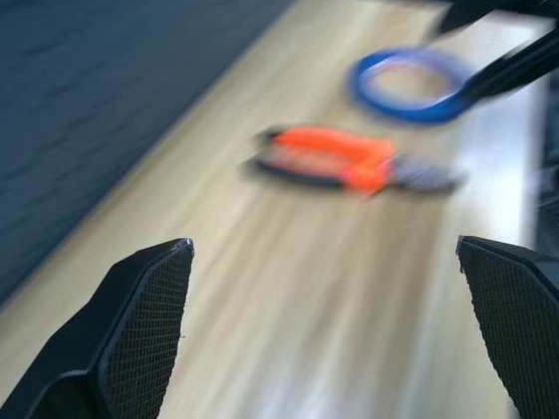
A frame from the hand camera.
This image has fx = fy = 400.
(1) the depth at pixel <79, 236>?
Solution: 273 mm.
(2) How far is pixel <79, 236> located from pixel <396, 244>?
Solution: Around 216 mm, point to point.
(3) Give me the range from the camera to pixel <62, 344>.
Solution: Around 63 mm.
